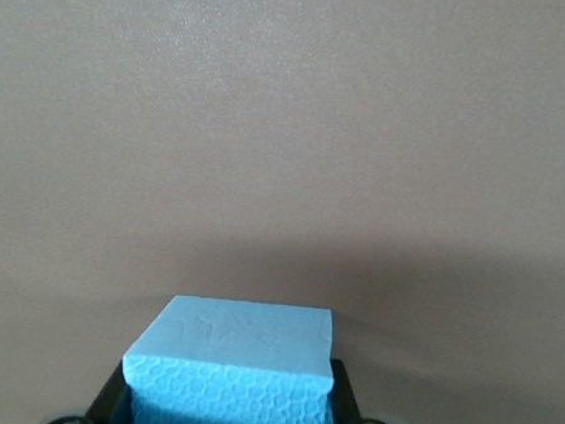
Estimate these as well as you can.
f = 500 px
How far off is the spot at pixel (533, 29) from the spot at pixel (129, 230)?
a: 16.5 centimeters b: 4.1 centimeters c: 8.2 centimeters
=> a
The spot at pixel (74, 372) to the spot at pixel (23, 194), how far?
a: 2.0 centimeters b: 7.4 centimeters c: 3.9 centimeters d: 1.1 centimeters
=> b
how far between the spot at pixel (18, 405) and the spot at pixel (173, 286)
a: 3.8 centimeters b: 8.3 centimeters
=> b
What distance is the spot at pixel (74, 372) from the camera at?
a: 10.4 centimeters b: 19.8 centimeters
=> b
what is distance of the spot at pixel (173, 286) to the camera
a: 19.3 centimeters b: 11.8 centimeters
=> a
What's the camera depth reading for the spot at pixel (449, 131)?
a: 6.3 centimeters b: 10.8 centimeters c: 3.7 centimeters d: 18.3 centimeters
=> d
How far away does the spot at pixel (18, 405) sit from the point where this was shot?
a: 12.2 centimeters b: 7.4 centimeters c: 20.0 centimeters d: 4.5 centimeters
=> c
